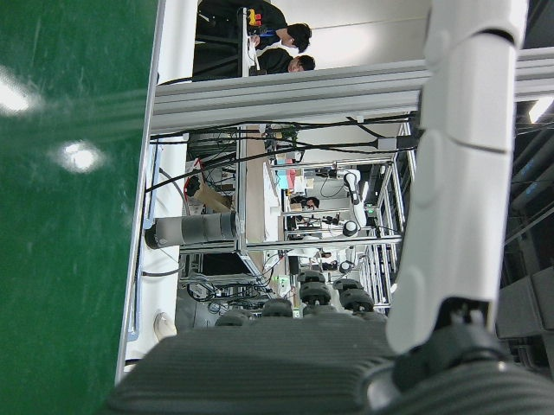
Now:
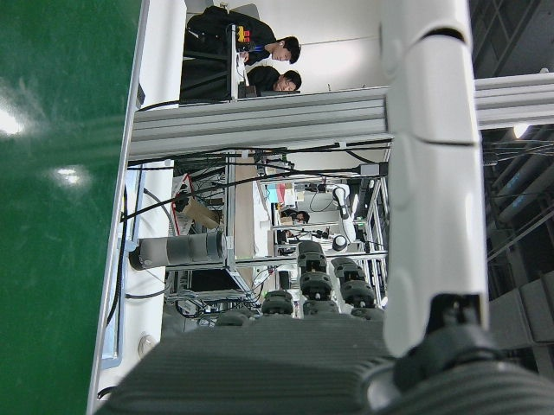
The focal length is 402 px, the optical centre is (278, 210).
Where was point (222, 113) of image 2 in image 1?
[238, 87]
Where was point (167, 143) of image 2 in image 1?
[186, 117]
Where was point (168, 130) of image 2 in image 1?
[186, 104]
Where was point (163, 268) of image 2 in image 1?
[177, 248]
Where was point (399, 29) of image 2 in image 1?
moved
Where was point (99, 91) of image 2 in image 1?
[124, 57]
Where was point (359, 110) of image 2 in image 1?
[377, 83]
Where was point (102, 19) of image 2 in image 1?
out of view
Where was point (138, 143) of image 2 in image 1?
[157, 116]
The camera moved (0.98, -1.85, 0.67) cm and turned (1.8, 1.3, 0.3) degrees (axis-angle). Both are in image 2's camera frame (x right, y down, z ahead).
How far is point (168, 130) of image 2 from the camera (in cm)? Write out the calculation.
Match in image 1: (186, 104)
Lens distortion: small
With the camera's turn undone = (186, 104) rotated by (-1.8, -1.3, -0.3) degrees = (177, 117)
Parallax in y = 117 - 130 = -13 px
Pixels from centre = 117 - 210 = -93 px
Depth = (focal length * move down - pixels from centre * move ahead) / parallax = (402 * (-1.85) - (-93) * 0.67) / (-13) = (-743.7 - (-62.31)) / (-13) = -681.39 / (-13) = 52.4 cm
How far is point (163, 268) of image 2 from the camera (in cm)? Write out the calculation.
Match in image 1: (177, 248)
Lens distortion: small
With the camera's turn undone = (177, 248) rotated by (-1.8, -1.3, -0.3) degrees = (167, 262)
Parallax in y = 262 - 268 = -6 px, too small to triangulate
Estimated depth: about 113.7 cm
